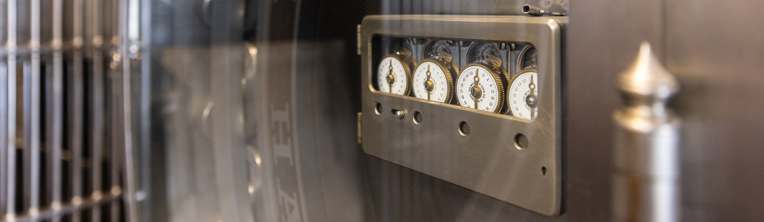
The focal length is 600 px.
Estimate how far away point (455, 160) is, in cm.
53.3
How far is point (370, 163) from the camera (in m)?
0.609
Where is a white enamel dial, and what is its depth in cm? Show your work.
Position in the image: (524, 94)
Edge pixels: (522, 117), (527, 68)
Apparent size = √((527 − 522)² + (117 − 68)²) = 49 px
Physical size ≈ 3.9 cm
Depth = focal length × physical size / apparent size = 600 × 3.9 / 49 = 47.8 cm
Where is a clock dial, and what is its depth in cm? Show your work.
Position in the image: (481, 88)
Edge pixels: (459, 73), (503, 104)
Apparent size = √((503 − 459)² + (104 − 73)²) = 54 px
Physical size ≈ 4.6 cm
Depth = focal length × physical size / apparent size = 600 × 4.6 / 54 = 51.1 cm
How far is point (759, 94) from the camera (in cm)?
39.2
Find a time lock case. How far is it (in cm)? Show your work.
Position in the image: (468, 100)
Edge pixels: (358, 43), (560, 151)
Apparent size = √((560 − 358)² + (151 − 43)²) = 229 px
Physical size ≈ 19.8 cm
Depth = focal length × physical size / apparent size = 600 × 19.8 / 229 = 51.9 cm
